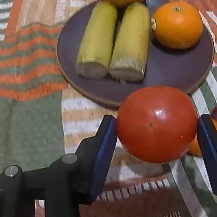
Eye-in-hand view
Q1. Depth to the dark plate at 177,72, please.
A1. 21.4cm

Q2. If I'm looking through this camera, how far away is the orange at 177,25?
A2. 20.2cm

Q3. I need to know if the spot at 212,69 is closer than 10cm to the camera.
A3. No

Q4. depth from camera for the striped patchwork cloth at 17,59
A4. 24.6cm

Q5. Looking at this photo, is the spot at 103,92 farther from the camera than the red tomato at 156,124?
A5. Yes

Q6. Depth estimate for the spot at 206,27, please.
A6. 23.2cm

